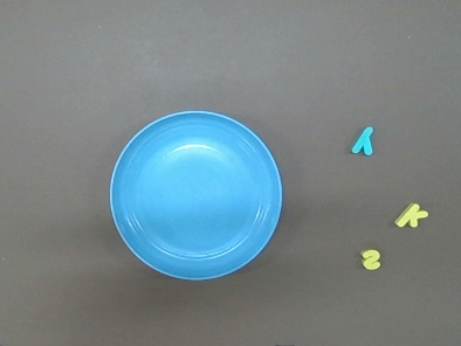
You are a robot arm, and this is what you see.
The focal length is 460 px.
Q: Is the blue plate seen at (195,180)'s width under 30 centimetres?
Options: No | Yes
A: Yes
